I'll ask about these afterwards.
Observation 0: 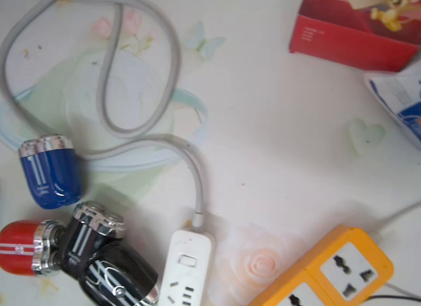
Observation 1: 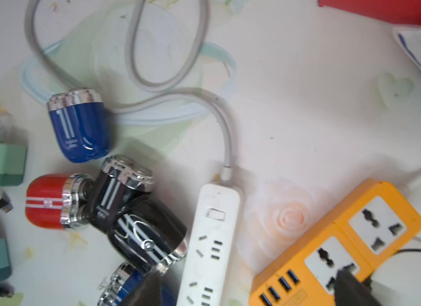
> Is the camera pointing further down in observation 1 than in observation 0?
Yes
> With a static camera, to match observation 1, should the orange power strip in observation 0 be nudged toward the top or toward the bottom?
Toward the top
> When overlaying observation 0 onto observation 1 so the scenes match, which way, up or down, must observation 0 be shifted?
Up
